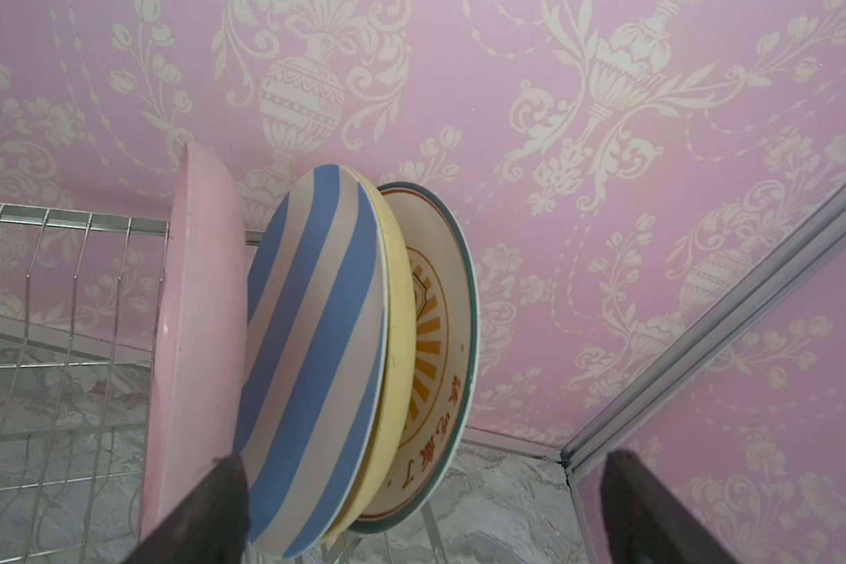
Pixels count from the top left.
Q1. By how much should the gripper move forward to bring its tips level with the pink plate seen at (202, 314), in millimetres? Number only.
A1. 72

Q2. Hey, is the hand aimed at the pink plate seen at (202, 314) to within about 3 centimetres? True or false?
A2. False

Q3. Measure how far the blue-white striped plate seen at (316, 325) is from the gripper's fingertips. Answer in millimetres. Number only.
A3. 181

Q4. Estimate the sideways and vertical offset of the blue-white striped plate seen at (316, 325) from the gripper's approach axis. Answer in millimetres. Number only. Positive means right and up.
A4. [-61, -83]

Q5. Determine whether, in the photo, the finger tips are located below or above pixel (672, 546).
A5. Above

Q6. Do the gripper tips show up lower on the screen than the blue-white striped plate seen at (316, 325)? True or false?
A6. True

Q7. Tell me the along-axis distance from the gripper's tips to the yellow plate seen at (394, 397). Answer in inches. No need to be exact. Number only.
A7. 3

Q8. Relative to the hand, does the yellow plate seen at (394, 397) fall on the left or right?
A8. left

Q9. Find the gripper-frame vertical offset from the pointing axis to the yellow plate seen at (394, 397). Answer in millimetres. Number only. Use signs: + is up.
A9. -69

